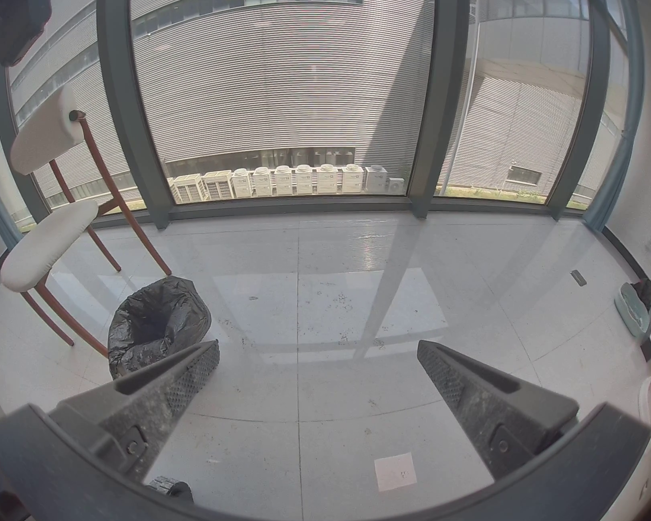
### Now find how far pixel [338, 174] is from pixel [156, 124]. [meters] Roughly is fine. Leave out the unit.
1.01

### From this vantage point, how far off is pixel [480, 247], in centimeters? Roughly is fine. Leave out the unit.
93

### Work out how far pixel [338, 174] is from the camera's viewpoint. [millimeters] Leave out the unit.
1059

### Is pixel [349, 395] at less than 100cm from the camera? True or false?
True

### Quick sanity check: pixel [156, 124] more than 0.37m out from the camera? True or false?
True

